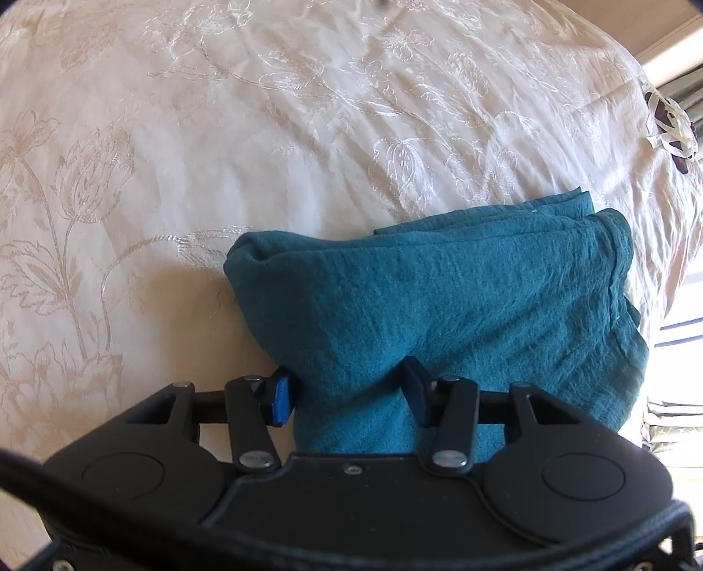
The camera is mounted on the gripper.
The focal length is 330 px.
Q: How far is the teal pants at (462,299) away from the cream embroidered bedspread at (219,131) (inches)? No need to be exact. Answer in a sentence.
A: It comes to 6 in.
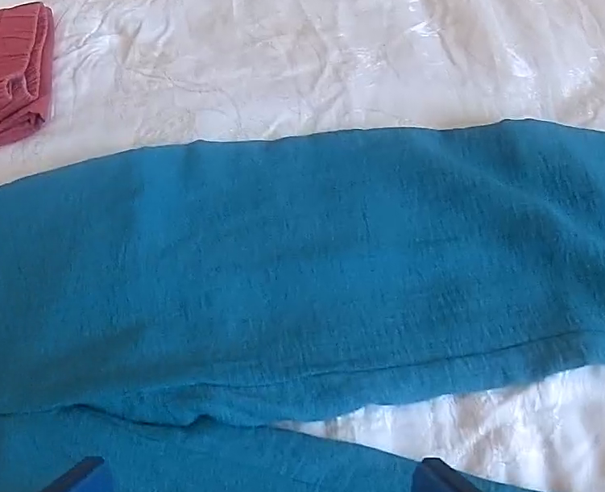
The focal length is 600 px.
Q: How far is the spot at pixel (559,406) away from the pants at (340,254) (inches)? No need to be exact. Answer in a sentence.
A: It comes to 7 in.
